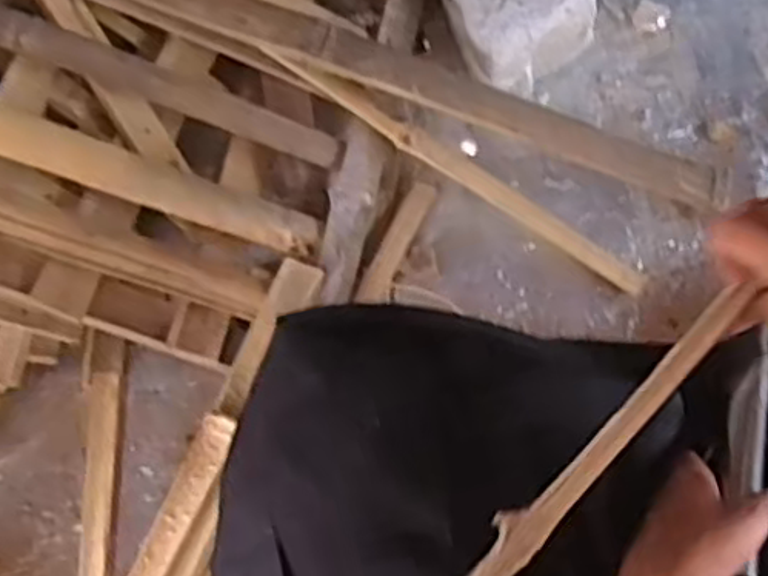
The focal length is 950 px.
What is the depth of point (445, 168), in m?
0.77
